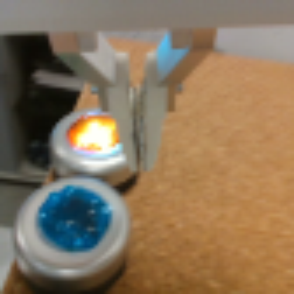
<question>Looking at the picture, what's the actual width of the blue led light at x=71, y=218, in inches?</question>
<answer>Approximately 1.7 inches.</answer>
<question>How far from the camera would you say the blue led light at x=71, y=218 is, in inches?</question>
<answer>Approximately 9.0 inches.</answer>
